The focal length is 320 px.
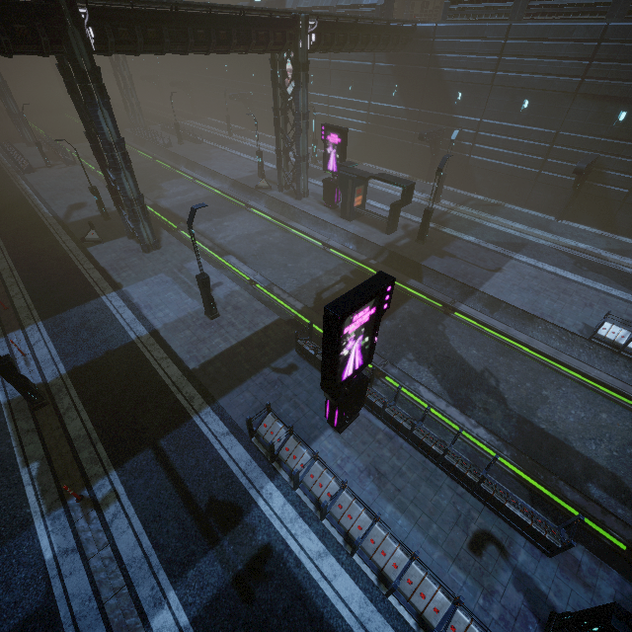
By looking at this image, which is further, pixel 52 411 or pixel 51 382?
pixel 51 382

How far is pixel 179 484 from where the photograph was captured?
1023 centimetres

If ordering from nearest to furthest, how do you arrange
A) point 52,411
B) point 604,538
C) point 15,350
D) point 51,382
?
point 604,538
point 52,411
point 51,382
point 15,350

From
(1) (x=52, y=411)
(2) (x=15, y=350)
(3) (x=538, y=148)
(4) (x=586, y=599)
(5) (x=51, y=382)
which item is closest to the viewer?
(4) (x=586, y=599)

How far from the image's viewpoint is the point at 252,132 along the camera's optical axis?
47.5 m

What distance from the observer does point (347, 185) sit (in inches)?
930

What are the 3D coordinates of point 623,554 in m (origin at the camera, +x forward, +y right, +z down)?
(9.77, 9.51, 7.37)

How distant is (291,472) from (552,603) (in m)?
7.64

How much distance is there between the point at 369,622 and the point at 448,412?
738 cm

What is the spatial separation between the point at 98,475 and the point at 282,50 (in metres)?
25.4

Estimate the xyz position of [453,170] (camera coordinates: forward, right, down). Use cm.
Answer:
(3056, 1332, -1409)

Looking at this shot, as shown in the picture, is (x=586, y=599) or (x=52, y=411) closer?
(x=586, y=599)

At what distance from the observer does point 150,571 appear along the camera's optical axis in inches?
337

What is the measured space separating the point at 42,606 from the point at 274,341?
418 inches

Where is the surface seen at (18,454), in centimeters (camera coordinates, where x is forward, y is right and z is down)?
(1085, -1022, 476)

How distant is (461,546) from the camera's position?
910 centimetres

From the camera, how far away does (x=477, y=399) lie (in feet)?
46.4

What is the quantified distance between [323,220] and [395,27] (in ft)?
54.9

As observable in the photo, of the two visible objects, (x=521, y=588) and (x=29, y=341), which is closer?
(x=521, y=588)

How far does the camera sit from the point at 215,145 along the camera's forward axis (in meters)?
41.6

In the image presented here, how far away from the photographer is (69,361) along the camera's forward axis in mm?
13945

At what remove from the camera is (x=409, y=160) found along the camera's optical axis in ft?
109

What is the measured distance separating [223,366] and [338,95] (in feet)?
117
